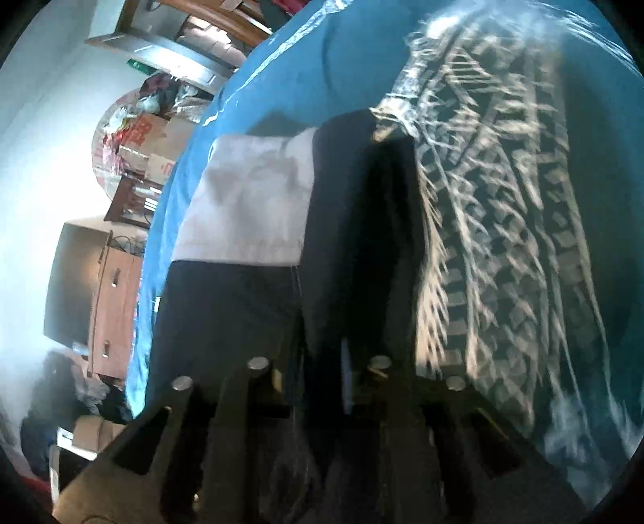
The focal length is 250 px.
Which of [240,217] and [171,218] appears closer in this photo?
[240,217]

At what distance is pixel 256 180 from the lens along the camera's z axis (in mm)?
165

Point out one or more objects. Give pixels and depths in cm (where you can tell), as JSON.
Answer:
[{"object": "blue patterned bedspread", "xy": [305, 81]}, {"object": "pale panel", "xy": [250, 201], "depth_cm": 16.0}]

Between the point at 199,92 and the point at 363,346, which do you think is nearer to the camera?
the point at 363,346

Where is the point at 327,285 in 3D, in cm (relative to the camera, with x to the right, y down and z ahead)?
(0.3, 1.0, 10.3)

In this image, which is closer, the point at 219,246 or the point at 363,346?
the point at 363,346

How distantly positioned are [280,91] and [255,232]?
23.3 cm

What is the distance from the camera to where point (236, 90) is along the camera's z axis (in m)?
0.530

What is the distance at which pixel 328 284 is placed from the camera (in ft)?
0.340

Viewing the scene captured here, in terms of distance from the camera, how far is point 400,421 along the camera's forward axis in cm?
5.1

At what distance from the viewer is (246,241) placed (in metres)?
0.150

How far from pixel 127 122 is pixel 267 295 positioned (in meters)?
2.173

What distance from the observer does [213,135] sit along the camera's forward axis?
0.495 metres

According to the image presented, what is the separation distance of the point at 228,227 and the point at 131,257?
62.27 inches

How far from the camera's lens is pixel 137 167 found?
1.386m

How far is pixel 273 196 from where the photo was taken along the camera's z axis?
155mm

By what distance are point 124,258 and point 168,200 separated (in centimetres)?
95.2

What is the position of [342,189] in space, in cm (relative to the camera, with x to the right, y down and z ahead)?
(1.0, -3.3, 10.9)
